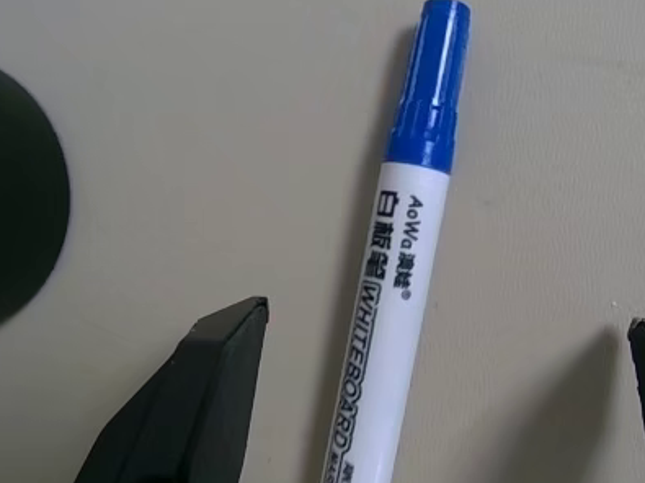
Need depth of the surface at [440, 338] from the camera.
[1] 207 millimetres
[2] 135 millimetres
2
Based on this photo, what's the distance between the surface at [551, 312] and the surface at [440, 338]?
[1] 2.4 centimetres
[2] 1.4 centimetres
1
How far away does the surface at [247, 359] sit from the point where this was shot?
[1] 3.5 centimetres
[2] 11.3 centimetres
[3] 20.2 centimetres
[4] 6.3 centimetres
2
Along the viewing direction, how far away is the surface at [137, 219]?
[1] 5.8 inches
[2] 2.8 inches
1
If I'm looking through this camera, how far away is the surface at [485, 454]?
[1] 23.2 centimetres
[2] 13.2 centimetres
2
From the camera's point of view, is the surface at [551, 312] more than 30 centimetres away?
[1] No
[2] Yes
1
